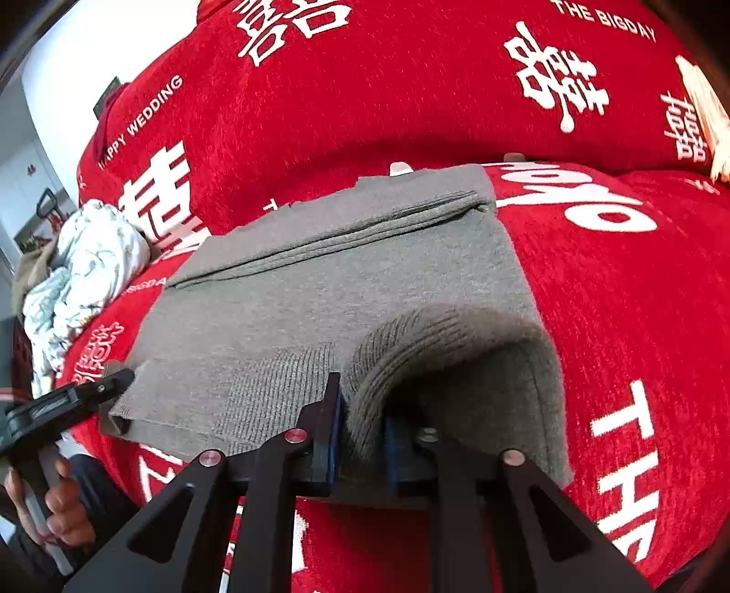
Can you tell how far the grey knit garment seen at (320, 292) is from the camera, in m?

Maybe 0.209 m.

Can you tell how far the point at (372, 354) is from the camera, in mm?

The point at (372, 354) sits about 100 mm away.

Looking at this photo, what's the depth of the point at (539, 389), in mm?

Its depth is about 98 mm.

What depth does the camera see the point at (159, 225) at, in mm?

Depth: 565 mm.

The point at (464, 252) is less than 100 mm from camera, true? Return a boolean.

False

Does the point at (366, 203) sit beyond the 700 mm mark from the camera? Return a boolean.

False

